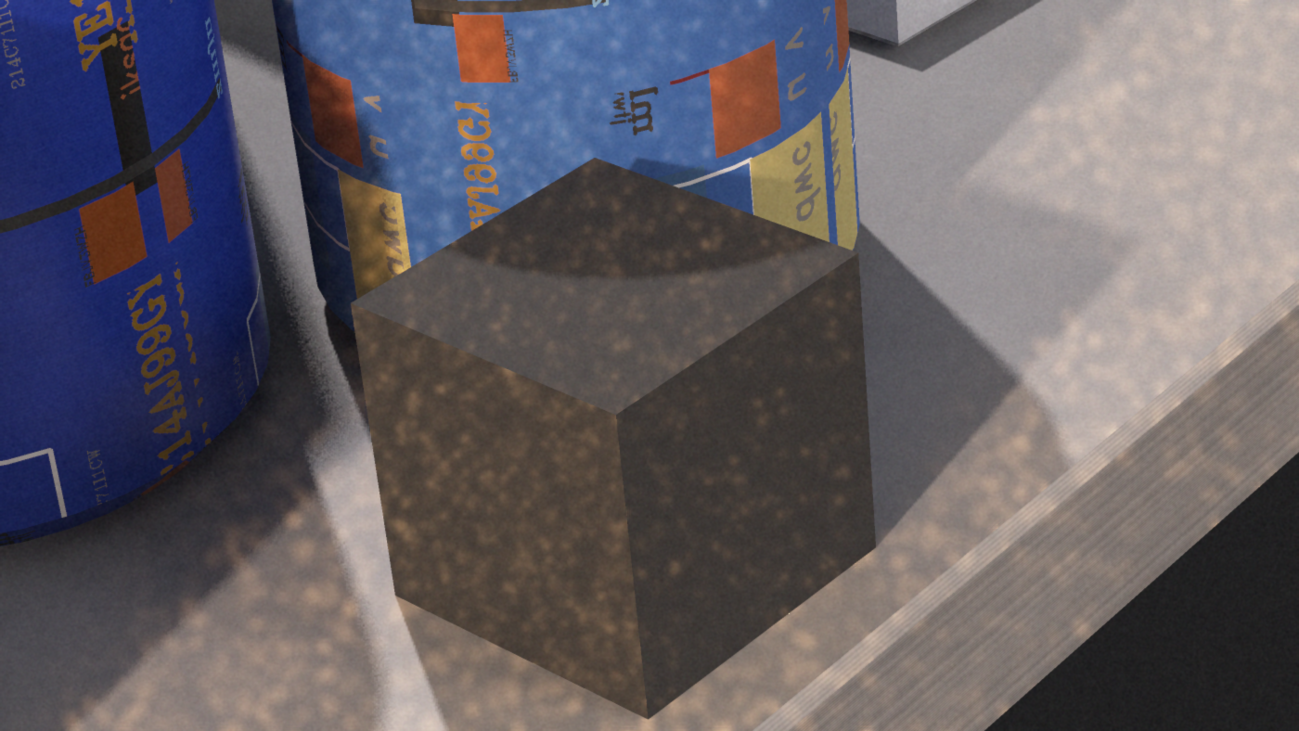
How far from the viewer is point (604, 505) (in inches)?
15.83

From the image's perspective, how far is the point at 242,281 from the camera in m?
0.471

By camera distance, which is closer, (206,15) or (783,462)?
(783,462)

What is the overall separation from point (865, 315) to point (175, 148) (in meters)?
0.107

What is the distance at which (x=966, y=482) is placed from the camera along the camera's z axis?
45.4cm

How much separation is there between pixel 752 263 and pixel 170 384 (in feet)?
0.287

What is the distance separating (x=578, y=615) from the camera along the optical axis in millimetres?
416

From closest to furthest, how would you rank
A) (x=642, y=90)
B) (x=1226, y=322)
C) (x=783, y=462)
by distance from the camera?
(x=783, y=462)
(x=642, y=90)
(x=1226, y=322)

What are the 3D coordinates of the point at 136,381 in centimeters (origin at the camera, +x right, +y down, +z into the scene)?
(-6.8, 0.2, 45.2)

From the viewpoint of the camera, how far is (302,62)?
470 mm

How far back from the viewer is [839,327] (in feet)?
1.382

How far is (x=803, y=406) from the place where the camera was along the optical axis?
1.379 feet

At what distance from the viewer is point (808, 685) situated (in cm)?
41.9

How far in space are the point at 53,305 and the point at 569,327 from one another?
2.90 inches

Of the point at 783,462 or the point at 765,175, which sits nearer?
the point at 783,462

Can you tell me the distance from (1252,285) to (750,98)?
8.3cm

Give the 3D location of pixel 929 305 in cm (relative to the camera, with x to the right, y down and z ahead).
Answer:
(4.1, -0.9, 49.3)
